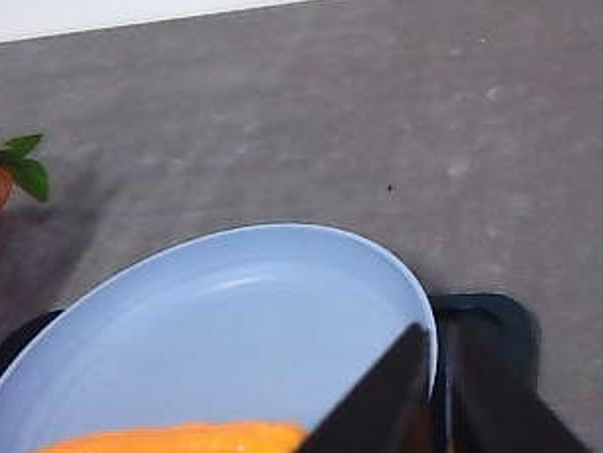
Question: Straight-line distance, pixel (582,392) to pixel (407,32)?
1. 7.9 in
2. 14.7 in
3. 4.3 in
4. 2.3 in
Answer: 2

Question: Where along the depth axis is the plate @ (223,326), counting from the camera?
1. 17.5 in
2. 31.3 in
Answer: 1

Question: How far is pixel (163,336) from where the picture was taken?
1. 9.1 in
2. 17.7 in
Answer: 2

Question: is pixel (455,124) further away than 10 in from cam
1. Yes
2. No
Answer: 1

